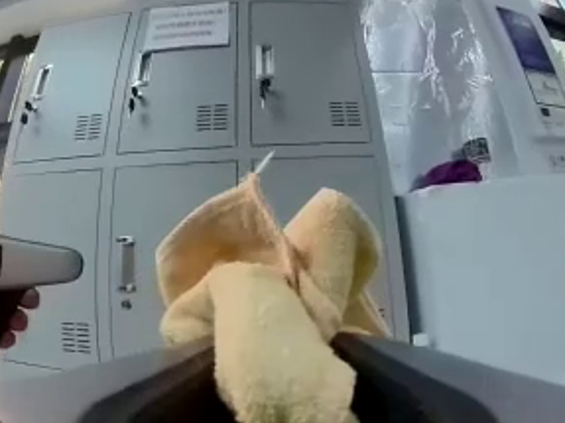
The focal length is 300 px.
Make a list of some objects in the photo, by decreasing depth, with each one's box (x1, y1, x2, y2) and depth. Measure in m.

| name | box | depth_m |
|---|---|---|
| gray metal locker | [250, 2, 370, 146] | 0.667 |
| gray metal locker | [118, 6, 236, 153] | 0.620 |
| gray metal locker | [14, 14, 130, 163] | 0.604 |
| purple cloth | [413, 159, 482, 189] | 0.597 |
| gray metal locker | [262, 157, 394, 325] | 0.590 |
| gray metal locker | [108, 161, 238, 358] | 0.553 |

